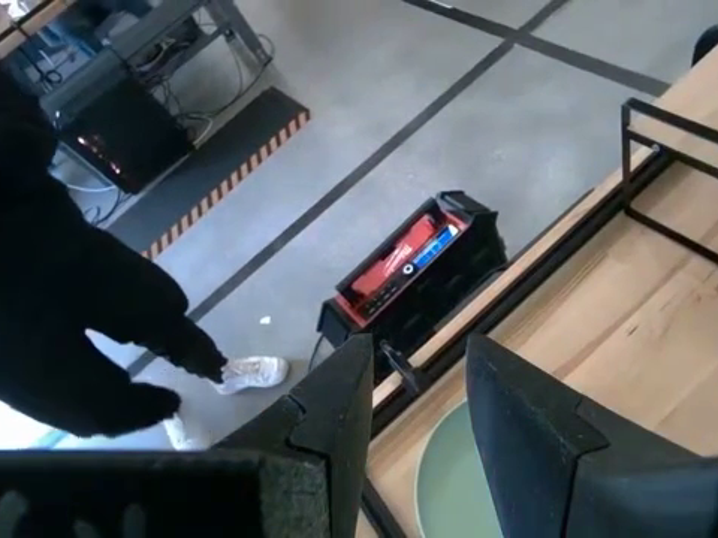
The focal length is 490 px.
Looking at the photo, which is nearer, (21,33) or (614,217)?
(614,217)

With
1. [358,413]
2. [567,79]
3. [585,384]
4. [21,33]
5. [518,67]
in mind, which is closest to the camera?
[358,413]

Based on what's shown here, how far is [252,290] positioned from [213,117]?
142.2 cm

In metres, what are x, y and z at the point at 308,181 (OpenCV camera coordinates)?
(-0.231, -0.407, 2.273)

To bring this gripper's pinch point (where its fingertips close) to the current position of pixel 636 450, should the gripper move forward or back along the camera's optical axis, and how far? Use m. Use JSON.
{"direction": "back", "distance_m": 0.051}

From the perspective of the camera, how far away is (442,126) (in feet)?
6.860

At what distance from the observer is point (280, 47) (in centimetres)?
308.1

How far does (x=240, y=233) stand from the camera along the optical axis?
228.9cm

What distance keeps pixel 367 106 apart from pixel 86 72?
1.453 metres

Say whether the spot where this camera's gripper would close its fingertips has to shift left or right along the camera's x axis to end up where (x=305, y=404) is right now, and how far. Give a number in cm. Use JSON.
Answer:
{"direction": "left", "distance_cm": 2.3}

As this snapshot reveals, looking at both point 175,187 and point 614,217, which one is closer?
point 614,217

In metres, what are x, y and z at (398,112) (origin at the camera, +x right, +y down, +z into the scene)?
(0.187, -0.732, 2.266)

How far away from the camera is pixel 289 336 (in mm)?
1847

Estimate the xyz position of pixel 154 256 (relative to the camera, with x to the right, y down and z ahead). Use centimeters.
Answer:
(-102.5, -6.4, 248.1)

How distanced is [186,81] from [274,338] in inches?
79.43

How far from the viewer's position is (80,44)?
8.400 ft

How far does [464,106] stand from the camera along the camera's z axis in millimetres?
2094

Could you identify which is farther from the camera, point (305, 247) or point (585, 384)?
point (305, 247)

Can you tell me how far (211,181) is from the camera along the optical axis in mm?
2612

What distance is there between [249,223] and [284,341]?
70.9 centimetres

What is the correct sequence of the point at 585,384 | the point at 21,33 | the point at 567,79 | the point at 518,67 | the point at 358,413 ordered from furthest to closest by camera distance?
the point at 21,33, the point at 518,67, the point at 567,79, the point at 585,384, the point at 358,413

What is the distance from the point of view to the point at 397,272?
4.080ft

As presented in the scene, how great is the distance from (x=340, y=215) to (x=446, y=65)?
93.4 centimetres

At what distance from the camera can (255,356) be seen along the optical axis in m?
1.818

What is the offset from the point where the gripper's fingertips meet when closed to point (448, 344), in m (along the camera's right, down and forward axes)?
(0.089, 0.068, 0.453)

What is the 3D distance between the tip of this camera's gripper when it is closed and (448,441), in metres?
0.428

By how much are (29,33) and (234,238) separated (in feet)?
4.488
